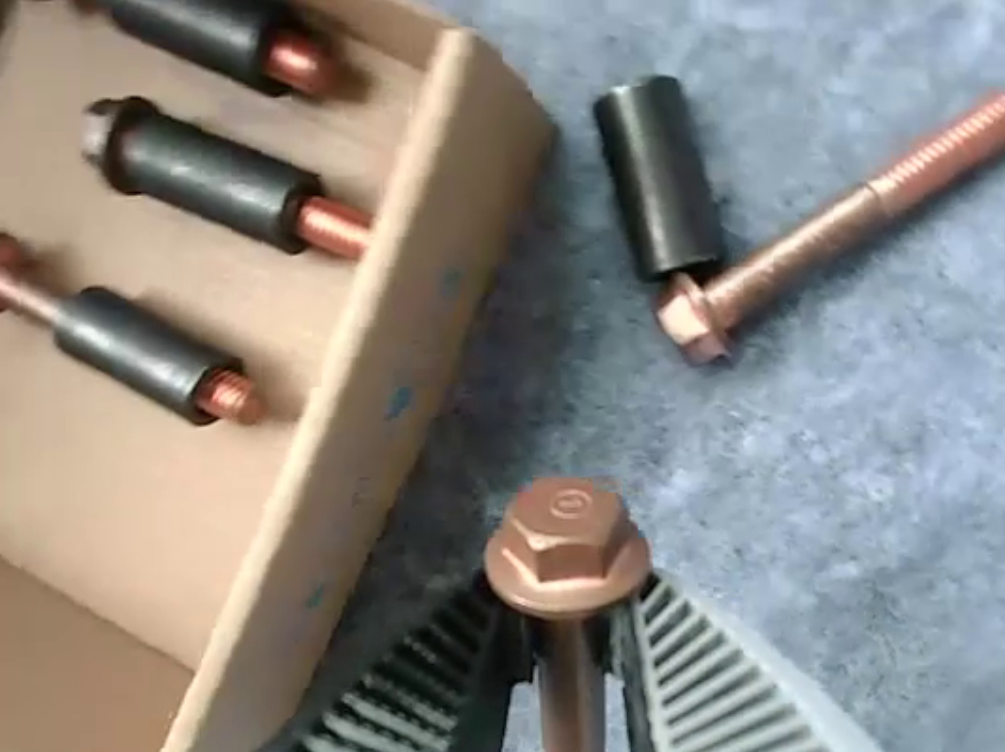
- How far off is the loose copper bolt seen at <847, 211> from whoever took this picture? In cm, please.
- 15.7 centimeters
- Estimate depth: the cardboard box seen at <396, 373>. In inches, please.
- 6.0 inches
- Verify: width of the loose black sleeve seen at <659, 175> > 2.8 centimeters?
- No
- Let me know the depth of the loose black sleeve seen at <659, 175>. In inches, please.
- 6.2 inches
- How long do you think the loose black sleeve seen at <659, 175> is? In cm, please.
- 3.5 centimeters
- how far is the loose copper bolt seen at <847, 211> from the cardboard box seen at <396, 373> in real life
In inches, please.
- 3.5 inches
